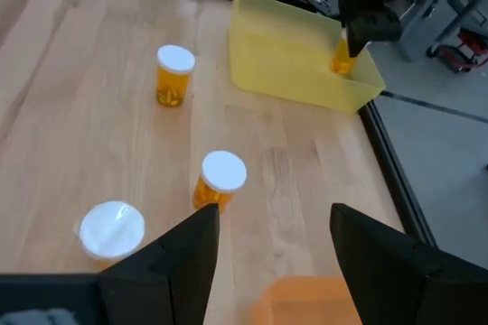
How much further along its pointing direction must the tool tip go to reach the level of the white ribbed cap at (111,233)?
87 mm.
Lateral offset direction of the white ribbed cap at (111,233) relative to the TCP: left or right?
Left.
